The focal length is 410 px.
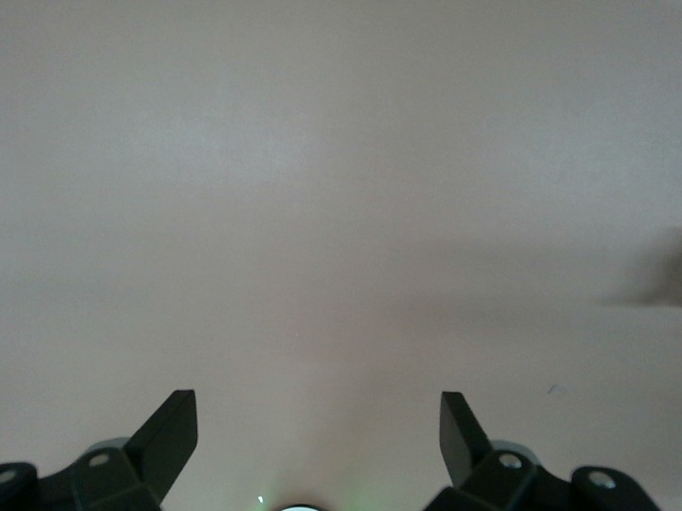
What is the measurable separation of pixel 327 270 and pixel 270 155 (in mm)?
189

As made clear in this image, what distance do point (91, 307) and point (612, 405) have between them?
0.840 metres

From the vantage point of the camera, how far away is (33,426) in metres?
0.689

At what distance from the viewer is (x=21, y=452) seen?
698 mm

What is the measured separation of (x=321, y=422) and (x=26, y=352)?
0.494 meters

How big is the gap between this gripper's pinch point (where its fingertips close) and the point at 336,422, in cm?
54.4

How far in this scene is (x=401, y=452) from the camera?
0.675 metres

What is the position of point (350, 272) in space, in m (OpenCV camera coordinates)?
(0.009, 0.018, 0.625)

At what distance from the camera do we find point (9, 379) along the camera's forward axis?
2.217 feet

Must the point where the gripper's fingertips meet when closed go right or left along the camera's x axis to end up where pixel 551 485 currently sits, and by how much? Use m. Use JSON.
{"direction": "right", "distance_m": 0.062}

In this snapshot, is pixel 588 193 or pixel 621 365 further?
pixel 621 365

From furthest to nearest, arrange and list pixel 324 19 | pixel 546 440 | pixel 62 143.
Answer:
pixel 546 440, pixel 62 143, pixel 324 19

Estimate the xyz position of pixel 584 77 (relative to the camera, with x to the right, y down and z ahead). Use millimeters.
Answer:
(332, -253, 565)

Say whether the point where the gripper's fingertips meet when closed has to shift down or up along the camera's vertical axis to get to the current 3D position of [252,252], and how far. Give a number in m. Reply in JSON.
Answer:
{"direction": "up", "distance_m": 0.073}

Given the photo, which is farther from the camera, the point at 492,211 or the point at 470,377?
the point at 470,377

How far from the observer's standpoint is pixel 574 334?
63.0 cm

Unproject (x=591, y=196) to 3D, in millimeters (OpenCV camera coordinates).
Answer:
(358, -92, 593)

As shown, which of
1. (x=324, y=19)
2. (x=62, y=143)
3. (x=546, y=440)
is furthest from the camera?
(x=546, y=440)

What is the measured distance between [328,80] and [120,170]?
334 mm

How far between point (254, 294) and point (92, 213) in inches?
10.80

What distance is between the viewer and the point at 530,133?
0.581m

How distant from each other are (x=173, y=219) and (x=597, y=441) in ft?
2.475

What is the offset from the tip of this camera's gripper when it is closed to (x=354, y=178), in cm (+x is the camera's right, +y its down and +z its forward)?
(2.5, -18.1, 43.6)

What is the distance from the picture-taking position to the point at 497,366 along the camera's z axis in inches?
25.33

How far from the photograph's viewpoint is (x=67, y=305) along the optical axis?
2.132 ft

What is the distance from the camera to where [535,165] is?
58.8cm

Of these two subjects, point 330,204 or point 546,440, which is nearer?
point 330,204
